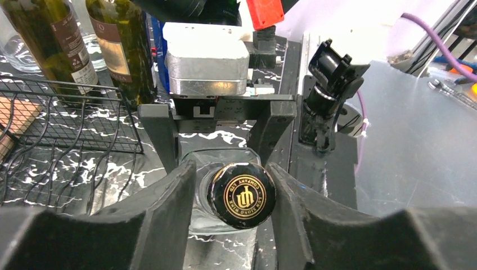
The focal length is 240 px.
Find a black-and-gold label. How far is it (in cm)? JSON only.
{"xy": [244, 193], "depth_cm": 10.7}
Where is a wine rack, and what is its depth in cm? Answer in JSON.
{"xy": [63, 138], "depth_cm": 36.7}
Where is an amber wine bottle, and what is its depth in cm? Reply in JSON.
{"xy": [118, 17], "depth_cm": 31.3}
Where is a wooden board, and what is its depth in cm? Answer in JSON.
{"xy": [27, 109], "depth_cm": 40.5}
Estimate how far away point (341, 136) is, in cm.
48.4
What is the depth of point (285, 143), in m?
0.463
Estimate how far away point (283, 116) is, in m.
0.185
